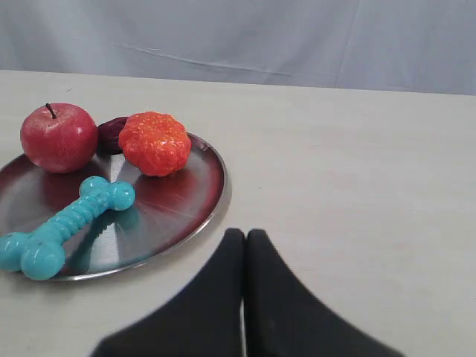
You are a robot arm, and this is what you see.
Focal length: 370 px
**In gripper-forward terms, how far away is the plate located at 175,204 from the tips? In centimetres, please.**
26

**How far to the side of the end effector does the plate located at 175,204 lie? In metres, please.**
0.06 left

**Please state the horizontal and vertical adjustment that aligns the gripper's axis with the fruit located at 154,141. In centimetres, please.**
9 left, 5 down

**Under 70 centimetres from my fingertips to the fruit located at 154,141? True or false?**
True.

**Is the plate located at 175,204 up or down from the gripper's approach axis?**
down

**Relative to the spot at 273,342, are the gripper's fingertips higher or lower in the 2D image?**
Higher.

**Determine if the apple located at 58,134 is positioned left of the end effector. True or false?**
True.

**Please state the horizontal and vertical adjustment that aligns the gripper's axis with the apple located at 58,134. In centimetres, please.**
20 left, 4 down

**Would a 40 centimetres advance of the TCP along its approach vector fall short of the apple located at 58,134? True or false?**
False.

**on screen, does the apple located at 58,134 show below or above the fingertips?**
Above.

